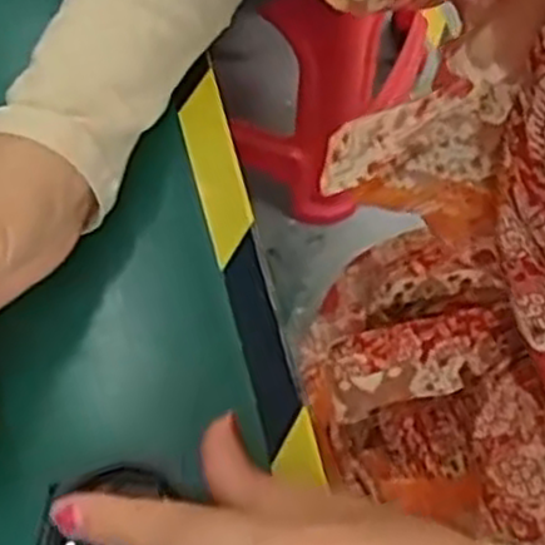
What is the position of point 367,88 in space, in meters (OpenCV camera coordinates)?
(0.103, -0.199, 0.963)

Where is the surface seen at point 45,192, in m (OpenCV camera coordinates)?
(-0.075, -0.027, 0.299)

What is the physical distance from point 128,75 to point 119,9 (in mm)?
25

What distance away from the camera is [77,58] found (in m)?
0.320

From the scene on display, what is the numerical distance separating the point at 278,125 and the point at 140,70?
94.2 centimetres

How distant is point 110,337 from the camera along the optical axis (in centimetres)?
38.5

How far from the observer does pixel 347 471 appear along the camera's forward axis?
0.497m

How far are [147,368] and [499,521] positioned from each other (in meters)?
0.176

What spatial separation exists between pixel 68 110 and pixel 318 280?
832 millimetres

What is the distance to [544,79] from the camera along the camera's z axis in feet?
0.858

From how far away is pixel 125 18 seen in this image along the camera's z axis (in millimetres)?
332

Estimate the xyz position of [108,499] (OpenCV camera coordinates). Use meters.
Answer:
(-0.050, 0.068, 0.288)

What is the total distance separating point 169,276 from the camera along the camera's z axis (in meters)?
0.393

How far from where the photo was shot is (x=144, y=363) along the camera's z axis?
1.279ft

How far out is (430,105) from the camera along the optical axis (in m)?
0.279

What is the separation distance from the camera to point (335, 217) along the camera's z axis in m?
1.158

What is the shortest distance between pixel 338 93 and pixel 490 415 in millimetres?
598

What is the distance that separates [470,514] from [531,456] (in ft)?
0.176
